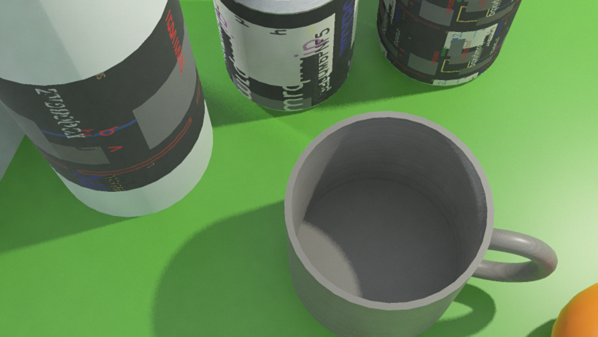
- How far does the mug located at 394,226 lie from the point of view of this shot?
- 44.4 centimeters.
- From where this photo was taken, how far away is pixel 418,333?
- 42.1 centimeters.
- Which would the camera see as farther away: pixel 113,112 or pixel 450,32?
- Pixel 450,32.
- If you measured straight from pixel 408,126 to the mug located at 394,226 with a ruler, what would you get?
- 7.8 centimeters.
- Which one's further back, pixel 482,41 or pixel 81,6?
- Pixel 482,41.
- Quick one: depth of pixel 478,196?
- 37.8 centimeters.
